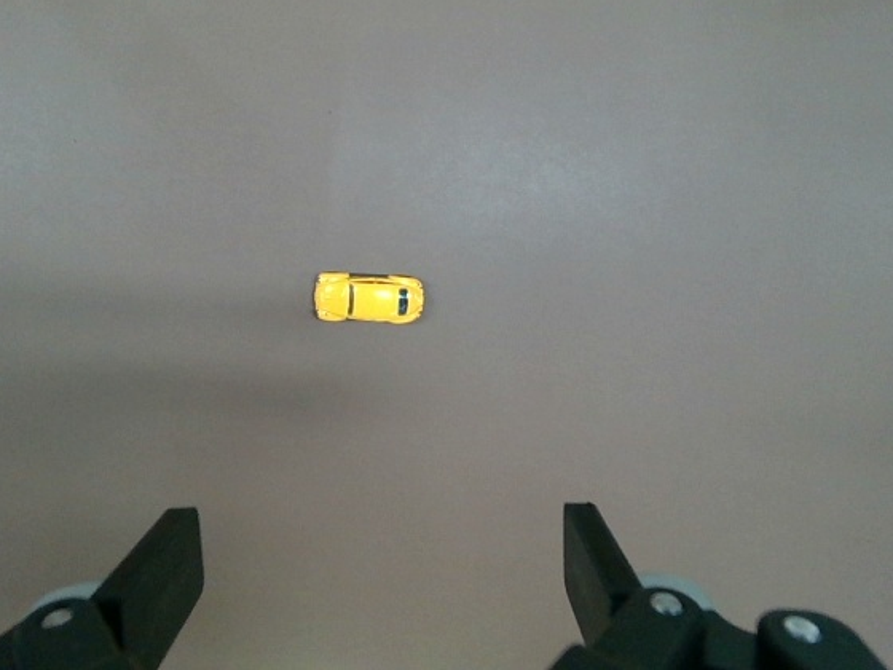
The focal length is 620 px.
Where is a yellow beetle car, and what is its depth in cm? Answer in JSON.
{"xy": [369, 299], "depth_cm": 57.9}
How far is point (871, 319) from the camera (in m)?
0.636
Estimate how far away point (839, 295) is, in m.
0.632
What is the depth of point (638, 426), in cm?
63.9
